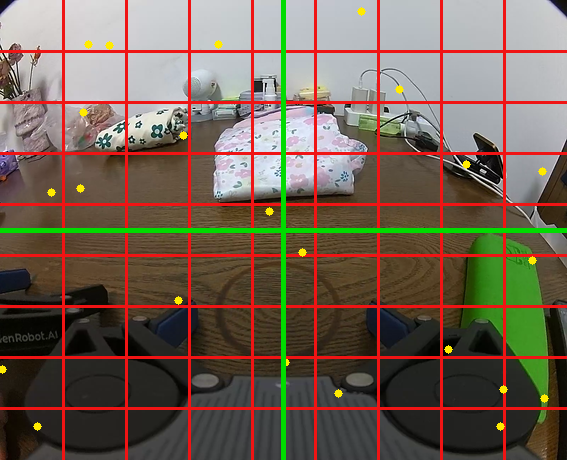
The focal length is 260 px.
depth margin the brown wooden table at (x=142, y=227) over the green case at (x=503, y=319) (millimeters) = 120
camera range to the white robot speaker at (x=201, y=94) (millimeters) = 546
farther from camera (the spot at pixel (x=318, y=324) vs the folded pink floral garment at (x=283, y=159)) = folded pink floral garment at (x=283, y=159)
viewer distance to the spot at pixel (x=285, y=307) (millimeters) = 165
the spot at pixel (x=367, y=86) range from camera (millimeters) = 548
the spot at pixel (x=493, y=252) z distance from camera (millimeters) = 160
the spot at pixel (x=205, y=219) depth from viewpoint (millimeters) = 241
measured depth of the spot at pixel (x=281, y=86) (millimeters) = 567
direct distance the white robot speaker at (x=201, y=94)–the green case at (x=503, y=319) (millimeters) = 668
